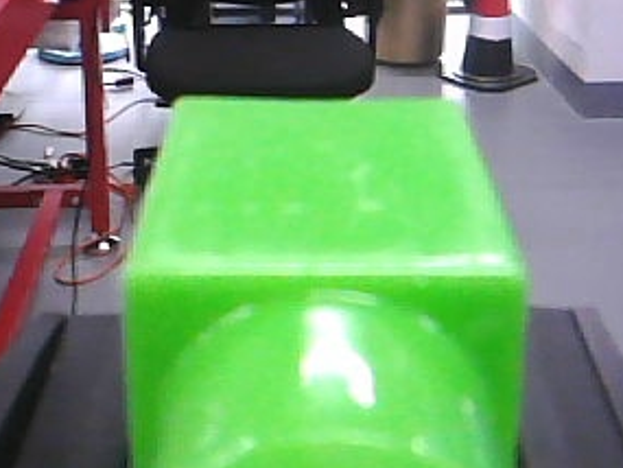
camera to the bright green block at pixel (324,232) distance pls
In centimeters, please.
~9.3 cm

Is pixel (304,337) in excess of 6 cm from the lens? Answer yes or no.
yes

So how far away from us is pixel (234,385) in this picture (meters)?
~0.084 m

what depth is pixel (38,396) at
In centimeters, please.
~9.8 cm

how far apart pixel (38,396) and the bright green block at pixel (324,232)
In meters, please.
~0.030 m

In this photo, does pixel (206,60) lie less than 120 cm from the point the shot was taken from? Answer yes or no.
no

